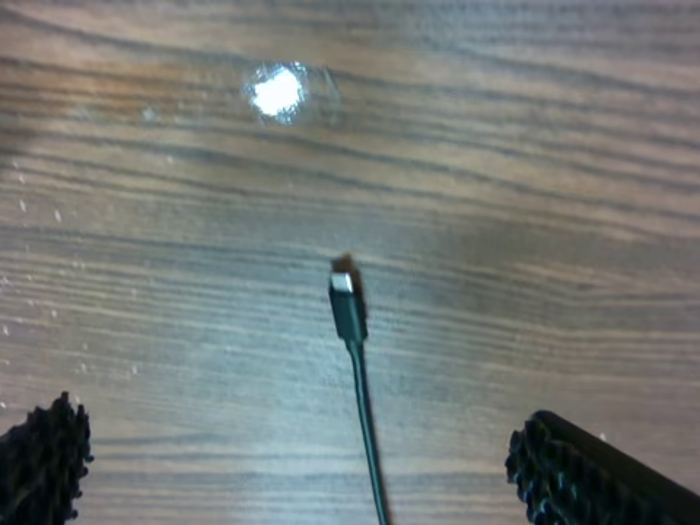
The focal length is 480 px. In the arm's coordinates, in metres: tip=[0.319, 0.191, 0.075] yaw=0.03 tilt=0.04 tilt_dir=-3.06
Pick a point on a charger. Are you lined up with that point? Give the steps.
Charger: pixel (349, 309)
Spot straight below the gripper: (324, 261)
Offset right in the image ≈ 0.009 m
Offset up in the image ≈ -0.016 m
Image right, in the arm's axes = (cos(yaw), sin(yaw)) = (cos(0.03), sin(0.03)) = (1.000, 0.030)
Image up, in the arm's axes = (-sin(yaw), cos(yaw)) = (-0.030, 1.000)
Move = offset right × image right + offset up × image up = 0.009 × (1.000, 0.030) + (-0.016) × (-0.030, 1.000) = (0.009, -0.016) m
New position = tip + move = (0.319, 0.191) + (0.009, -0.016) = (0.328, 0.175) m
Length of the move = √(0.009² + (-0.016)²) = 0.018 m
Lined up (within 0.02 m)? 0.018 < 0.02, so yes
